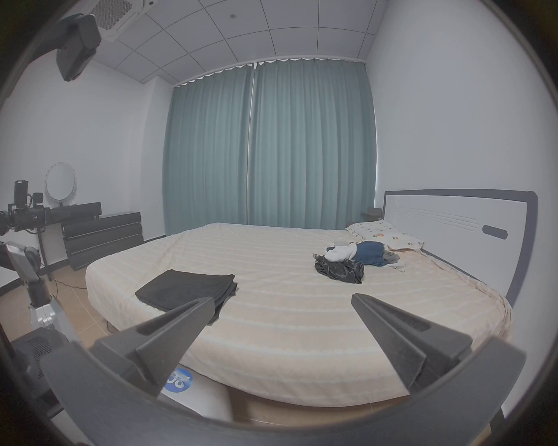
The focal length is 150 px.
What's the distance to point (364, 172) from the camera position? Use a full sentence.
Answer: Point (364, 172) sits 68.5 inches from the camera.
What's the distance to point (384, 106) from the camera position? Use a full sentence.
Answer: Point (384, 106) sits 49.6 inches from the camera.
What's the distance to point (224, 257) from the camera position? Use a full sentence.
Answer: Point (224, 257) sits 31.1 inches from the camera.
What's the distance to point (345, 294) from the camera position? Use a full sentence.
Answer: Point (345, 294) sits 19.5 inches from the camera.
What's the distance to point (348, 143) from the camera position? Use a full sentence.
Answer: Point (348, 143) sits 66.7 inches from the camera.
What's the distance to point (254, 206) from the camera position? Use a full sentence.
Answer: Point (254, 206) sits 80.0 inches from the camera.
